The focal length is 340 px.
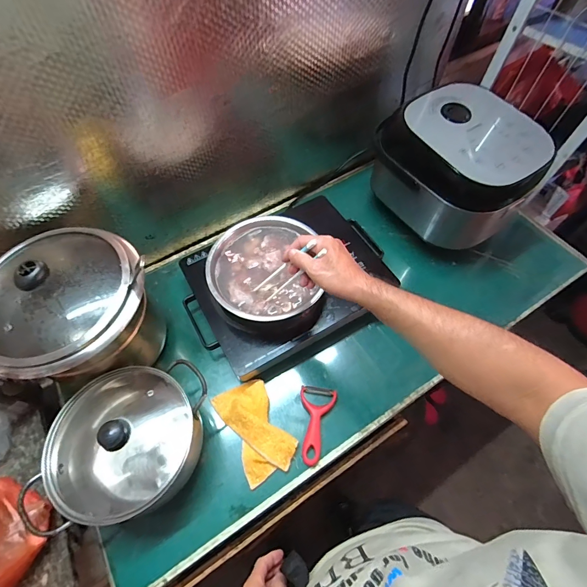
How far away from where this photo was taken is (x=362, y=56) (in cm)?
76.2

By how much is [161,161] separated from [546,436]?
71.6 cm

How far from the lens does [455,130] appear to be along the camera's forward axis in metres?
0.725

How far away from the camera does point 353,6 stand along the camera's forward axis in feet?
2.148

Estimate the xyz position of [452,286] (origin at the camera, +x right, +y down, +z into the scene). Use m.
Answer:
(0.407, -0.018, 0.869)

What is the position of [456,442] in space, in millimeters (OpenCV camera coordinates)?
(668, 610, 1387)

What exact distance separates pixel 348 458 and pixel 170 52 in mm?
777

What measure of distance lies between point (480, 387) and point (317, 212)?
54.3 cm

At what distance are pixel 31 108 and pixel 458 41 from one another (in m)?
1.077

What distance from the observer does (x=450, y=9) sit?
773 mm

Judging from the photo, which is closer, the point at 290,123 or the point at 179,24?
the point at 179,24

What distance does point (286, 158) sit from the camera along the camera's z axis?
0.849 m

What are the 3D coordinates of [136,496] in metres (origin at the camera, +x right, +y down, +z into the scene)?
(-0.274, 0.354, 0.591)

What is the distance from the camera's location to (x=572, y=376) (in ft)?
1.108

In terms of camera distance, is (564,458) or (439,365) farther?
(439,365)

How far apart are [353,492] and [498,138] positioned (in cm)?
121.0

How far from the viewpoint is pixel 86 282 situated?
0.519m

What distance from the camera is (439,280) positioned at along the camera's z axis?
0.881 meters

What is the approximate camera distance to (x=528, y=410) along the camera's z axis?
35.1cm

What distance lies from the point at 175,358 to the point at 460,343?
58.4 cm

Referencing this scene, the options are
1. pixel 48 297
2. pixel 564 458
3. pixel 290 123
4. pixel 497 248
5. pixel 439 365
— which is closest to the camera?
pixel 564 458

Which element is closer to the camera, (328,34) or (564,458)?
(564,458)

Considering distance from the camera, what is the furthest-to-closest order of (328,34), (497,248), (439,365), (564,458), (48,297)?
(497,248) > (328,34) > (48,297) > (439,365) > (564,458)
